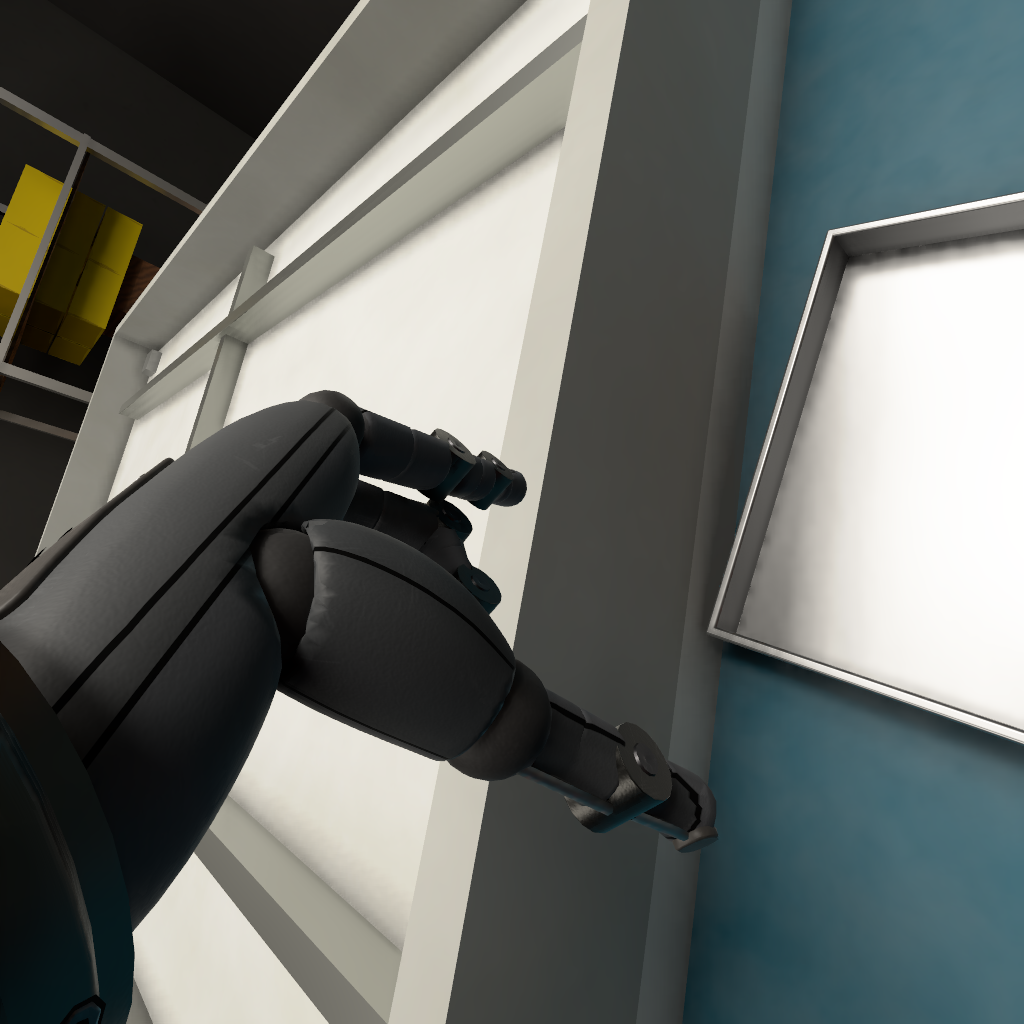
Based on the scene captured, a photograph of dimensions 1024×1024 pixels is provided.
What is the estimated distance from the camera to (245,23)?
4.310 m

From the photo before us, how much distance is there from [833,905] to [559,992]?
0.142m

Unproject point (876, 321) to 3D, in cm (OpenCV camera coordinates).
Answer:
(21.6, -11.3, 36.9)

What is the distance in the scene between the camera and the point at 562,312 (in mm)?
315

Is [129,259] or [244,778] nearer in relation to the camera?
[244,778]

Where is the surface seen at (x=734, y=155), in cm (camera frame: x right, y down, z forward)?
(15.2, -24.3, 42.5)

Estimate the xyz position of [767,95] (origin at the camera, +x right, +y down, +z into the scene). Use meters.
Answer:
(0.190, -0.310, 0.463)

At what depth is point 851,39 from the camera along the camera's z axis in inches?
17.61

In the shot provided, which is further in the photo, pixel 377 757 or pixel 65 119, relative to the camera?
pixel 65 119

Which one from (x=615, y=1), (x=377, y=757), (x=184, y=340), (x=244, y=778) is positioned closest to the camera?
(x=615, y=1)

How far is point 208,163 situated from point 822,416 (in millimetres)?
6108

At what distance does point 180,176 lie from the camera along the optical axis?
16.260 ft

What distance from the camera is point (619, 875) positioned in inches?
12.35

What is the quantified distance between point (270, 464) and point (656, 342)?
0.304 meters

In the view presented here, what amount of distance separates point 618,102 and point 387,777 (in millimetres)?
511

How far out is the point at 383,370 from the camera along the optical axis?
2.494 feet

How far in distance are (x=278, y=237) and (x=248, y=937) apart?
1266mm

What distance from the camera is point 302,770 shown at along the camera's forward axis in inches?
24.86

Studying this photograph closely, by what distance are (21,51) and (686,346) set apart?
6101mm

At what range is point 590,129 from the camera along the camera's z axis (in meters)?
0.343

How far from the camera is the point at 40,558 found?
71 millimetres

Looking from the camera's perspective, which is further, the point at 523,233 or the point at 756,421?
the point at 523,233

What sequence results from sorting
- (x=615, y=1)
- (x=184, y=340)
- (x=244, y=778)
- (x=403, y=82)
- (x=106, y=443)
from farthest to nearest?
1. (x=106, y=443)
2. (x=184, y=340)
3. (x=403, y=82)
4. (x=244, y=778)
5. (x=615, y=1)
